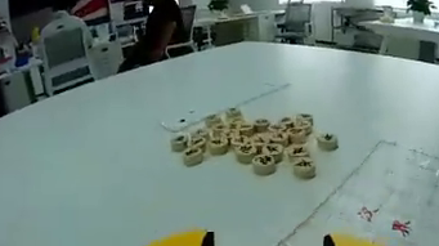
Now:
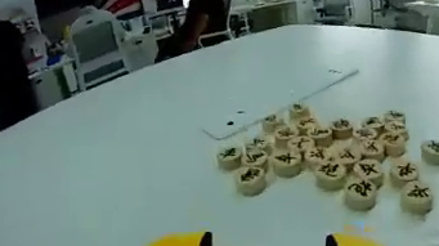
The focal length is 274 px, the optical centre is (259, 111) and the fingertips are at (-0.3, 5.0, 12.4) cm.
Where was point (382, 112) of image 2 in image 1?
[300, 114]
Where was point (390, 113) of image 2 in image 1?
[302, 114]
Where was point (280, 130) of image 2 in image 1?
[216, 125]
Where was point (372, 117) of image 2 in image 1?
[287, 117]
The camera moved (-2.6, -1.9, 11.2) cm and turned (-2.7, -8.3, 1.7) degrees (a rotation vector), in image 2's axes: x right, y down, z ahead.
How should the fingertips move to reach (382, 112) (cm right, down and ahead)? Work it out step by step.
Same point in image 1: (300, 114)
Lens distortion: too large to triangulate
Estimated depth ≈ 31.9 cm
Right of the camera ≈ 15.6 cm
Down from the camera ≈ 0.1 cm
From the fingertips = (right, down, depth) − fingertips = (15.6, 0.1, 31.9) − (-0.3, 5.0, 12.4) = (15.9, -4.9, 19.5) cm
Would closing now pinch that exact spot? no
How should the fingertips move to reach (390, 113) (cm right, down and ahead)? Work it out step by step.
Same point in image 1: (302, 114)
Lens distortion: too large to triangulate
Estimated depth ≈ 29.0 cm
Right of the camera ≈ 15.2 cm
Down from the camera ≈ 0.3 cm
From the fingertips = (right, down, depth) − fingertips = (15.2, 0.3, 29.0) − (-0.3, 5.0, 12.4) = (15.5, -4.7, 16.6) cm
Would closing now pinch that exact spot? no
